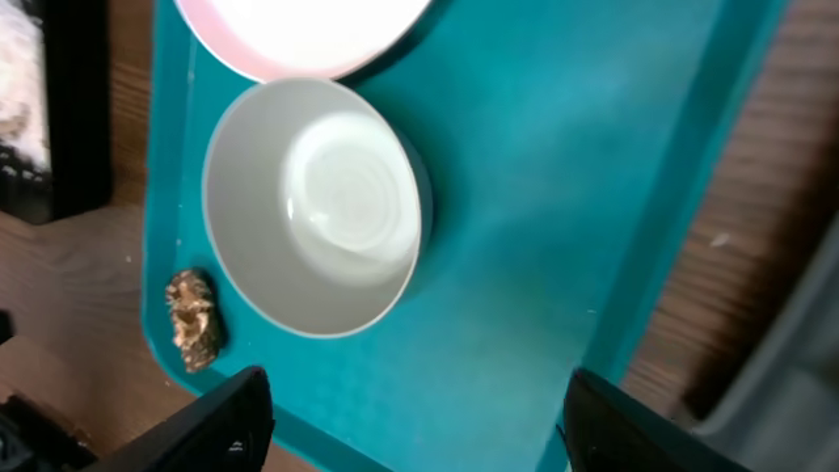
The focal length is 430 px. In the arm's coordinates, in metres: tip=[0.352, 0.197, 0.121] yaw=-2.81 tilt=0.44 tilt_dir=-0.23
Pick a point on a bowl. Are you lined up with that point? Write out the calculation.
Bowl: pixel (315, 203)
Spot straight below the gripper: (512, 258)
Gap right in the picture ≈ -0.110 m
Gap up in the picture ≈ 0.022 m
Picture right, in the arm's axes = (cos(yaw), sin(yaw)) = (cos(-2.81), sin(-2.81)) = (-0.946, -0.326)
Picture up, in the arm's axes = (-sin(yaw), cos(yaw)) = (0.326, -0.946)
Move = gap right · picture right + gap up · picture up = -0.110 · (-0.946, -0.326) + 0.022 · (0.326, -0.946) = (0.111, 0.015) m
Goal = tip + move = (0.352, 0.197) + (0.111, 0.015) = (0.463, 0.212) m
Distance to move = √(0.111² + 0.015²) = 0.112 m
Lined up (within 0.02 m)? 0.112 ≥ 0.02, so no
